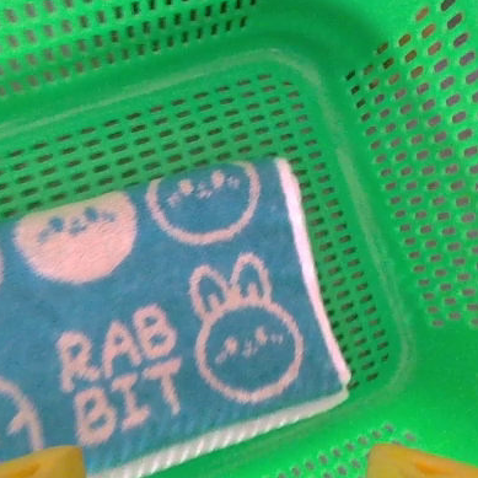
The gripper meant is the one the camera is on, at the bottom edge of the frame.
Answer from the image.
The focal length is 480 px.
Prompt: Check the distance from my fingertips to the towel at [141, 325]. I need it in cm.
Response: 12.9 centimeters

Prompt: Along the gripper's pointing direction, how far is the fingertip plane from the bright green perforated plastic basket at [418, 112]? I need it in cm.
Response: 14.3 centimeters

Prompt: In the camera's picture, would you move the gripper up or down to point at the bright green perforated plastic basket?
Response: up

Prompt: Is the bright green perforated plastic basket left or right of the gripper, and by how much? I need it in cm.
Response: 8.1 centimeters to the right

